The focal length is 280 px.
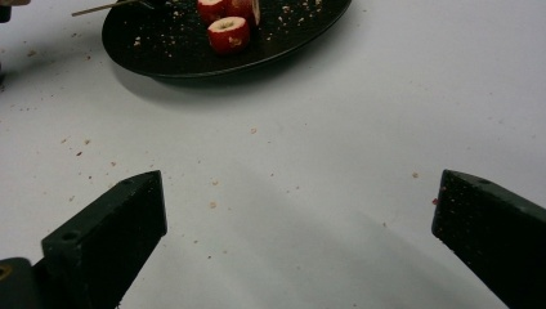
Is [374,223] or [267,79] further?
[267,79]

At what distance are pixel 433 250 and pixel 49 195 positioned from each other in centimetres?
20.5

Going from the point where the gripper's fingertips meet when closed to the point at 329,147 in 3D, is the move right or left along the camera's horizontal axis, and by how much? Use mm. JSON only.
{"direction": "right", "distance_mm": 22}

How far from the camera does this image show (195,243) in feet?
0.44

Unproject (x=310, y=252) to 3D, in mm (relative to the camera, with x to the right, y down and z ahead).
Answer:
(17, 43, 123)

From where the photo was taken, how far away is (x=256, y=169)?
0.15m

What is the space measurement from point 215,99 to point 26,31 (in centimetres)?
26.6

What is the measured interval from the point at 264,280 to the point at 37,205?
5.56 inches

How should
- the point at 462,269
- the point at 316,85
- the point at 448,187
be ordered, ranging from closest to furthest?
the point at 448,187 < the point at 462,269 < the point at 316,85

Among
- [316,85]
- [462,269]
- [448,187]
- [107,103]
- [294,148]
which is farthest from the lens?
[107,103]

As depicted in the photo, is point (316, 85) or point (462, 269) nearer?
point (462, 269)

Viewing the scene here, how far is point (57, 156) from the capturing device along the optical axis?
18.2 cm

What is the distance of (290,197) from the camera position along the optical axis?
14.0cm

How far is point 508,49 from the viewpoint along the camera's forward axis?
17.7 centimetres

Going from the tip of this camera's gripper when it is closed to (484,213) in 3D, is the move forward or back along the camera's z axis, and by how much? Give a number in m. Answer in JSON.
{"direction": "back", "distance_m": 0.040}

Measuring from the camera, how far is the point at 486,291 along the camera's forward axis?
10.5 centimetres

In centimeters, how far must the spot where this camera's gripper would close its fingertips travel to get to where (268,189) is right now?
3.6

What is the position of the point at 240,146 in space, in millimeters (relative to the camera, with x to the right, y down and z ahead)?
(-19, -5, 165)

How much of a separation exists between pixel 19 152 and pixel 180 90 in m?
0.12

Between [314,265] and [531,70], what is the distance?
6.79 inches

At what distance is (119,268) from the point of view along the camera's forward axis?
0.07m

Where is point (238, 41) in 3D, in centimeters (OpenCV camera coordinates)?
(-2.2, -7.5, 18.6)

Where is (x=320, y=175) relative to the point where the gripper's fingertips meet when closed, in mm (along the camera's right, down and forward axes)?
(16, 5, 32)

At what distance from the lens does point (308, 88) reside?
185mm

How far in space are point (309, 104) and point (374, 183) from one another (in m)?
0.07

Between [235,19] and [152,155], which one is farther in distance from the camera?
[235,19]

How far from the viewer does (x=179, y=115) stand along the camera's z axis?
187 mm
